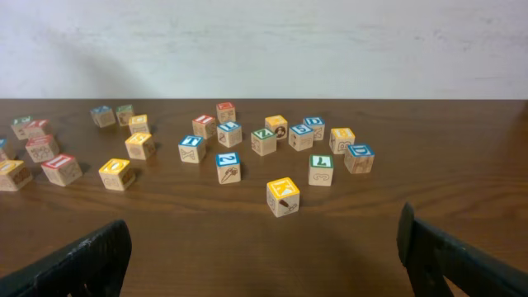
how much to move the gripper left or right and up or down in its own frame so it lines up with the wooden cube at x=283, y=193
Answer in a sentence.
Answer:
It's 0.023 m right and 0.103 m down in the gripper's frame.
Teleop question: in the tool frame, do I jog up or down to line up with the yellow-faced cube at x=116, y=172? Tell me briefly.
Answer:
It's down in the gripper's frame.
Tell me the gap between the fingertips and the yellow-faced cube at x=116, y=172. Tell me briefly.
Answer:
Around 0.307 m to the yellow-faced cube at x=116, y=172.
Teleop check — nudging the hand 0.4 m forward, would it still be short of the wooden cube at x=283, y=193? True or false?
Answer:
False.
